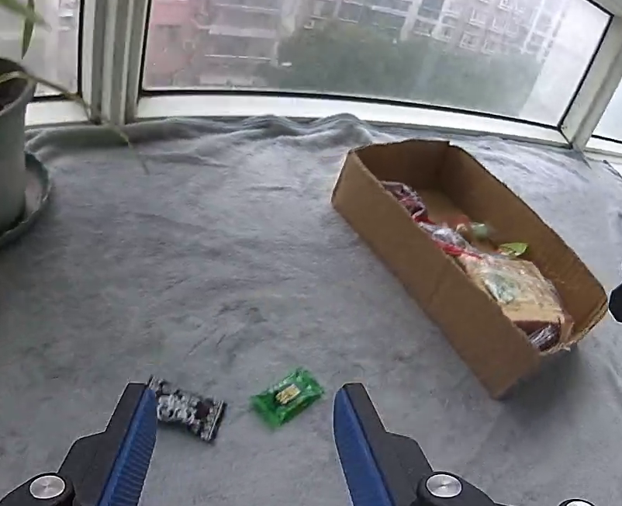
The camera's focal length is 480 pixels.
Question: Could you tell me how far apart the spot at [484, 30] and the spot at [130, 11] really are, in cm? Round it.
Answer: about 53 cm

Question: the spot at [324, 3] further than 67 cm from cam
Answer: no

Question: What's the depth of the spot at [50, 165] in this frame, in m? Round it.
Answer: about 0.41 m

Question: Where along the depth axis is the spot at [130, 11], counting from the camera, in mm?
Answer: about 390 mm

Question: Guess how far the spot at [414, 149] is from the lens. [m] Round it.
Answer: about 0.51 m

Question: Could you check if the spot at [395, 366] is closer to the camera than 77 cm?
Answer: yes

